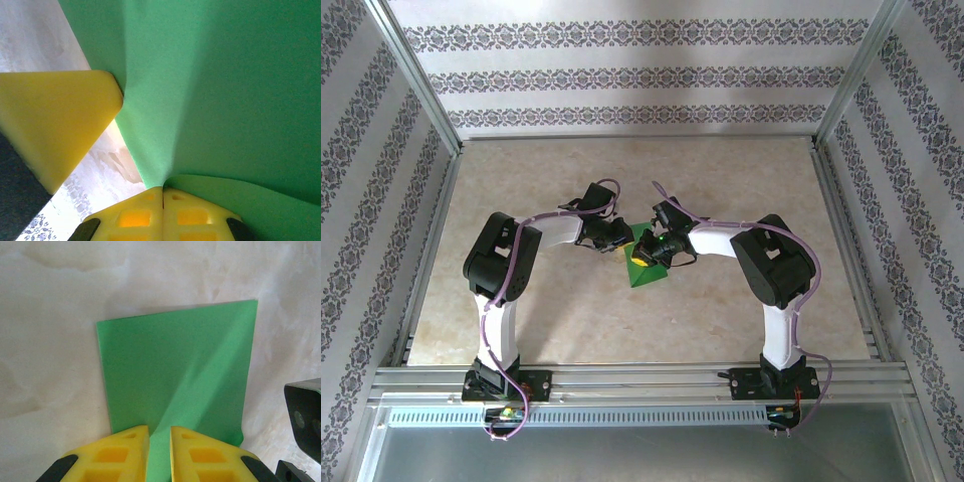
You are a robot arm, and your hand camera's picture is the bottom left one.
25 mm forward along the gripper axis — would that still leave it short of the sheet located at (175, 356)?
no
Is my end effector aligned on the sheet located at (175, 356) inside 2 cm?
no
